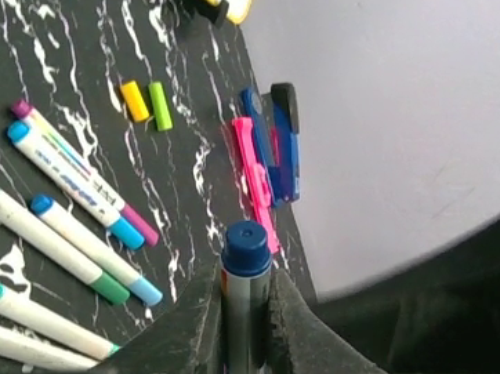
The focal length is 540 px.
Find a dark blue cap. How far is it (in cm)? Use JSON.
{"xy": [245, 253], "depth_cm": 10.8}
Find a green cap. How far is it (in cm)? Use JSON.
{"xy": [107, 284], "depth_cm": 34.3}
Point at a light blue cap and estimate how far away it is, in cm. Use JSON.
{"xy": [122, 229], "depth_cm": 37.2}
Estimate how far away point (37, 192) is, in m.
0.320
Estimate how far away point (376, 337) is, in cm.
17.2
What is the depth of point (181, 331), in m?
0.096
